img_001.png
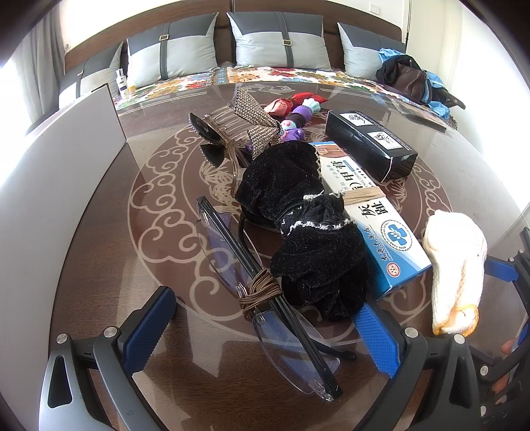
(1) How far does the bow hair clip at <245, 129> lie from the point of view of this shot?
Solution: about 118 millimeters
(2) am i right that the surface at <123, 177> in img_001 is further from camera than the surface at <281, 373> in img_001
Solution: yes
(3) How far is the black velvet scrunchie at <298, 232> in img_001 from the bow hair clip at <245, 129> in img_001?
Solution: about 77 millimeters
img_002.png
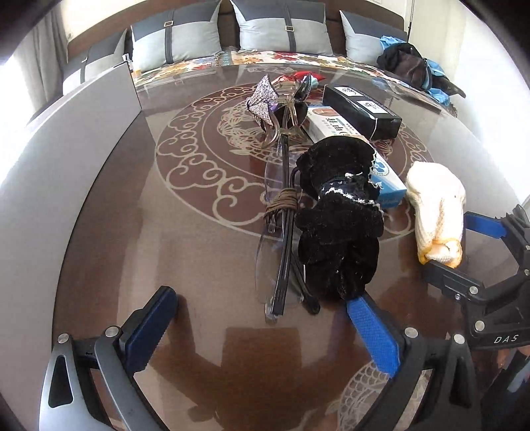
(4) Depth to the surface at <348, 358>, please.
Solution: about 92 millimeters
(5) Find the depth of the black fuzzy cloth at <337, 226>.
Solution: about 87 millimeters
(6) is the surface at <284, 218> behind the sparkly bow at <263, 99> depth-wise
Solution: no
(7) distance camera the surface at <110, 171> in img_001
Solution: about 194 millimeters
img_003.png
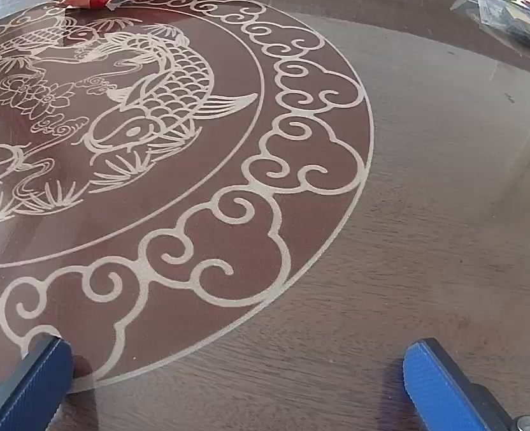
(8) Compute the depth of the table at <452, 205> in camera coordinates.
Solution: about 154 millimeters
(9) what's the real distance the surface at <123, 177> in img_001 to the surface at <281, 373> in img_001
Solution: about 230 millimeters
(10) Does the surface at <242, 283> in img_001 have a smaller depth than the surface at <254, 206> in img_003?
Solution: yes
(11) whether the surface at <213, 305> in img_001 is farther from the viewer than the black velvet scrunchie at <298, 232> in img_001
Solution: yes
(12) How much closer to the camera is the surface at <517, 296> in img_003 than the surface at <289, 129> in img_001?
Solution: 59 millimeters
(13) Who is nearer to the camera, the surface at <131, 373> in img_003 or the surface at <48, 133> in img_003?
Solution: the surface at <131, 373> in img_003
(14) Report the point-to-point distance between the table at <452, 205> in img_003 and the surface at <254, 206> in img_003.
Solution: about 84 millimeters
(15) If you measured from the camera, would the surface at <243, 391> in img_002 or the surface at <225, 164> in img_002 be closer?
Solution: the surface at <243, 391> in img_002
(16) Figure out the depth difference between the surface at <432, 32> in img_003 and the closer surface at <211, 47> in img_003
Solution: about 43 millimeters
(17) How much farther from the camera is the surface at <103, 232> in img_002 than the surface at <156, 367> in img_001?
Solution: 51 millimeters
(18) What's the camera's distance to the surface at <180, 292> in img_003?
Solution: about 124 millimeters
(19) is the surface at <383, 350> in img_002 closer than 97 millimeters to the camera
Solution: yes
